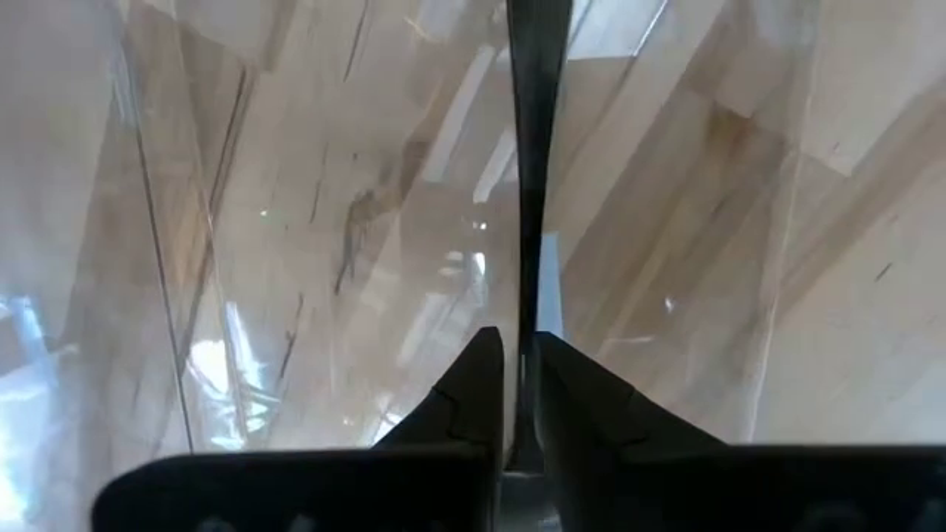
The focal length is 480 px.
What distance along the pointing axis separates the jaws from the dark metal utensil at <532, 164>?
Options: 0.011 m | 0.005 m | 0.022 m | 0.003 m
0.022 m
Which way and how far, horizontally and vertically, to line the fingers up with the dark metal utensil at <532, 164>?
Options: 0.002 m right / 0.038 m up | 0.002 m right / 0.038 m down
0.002 m right / 0.038 m up
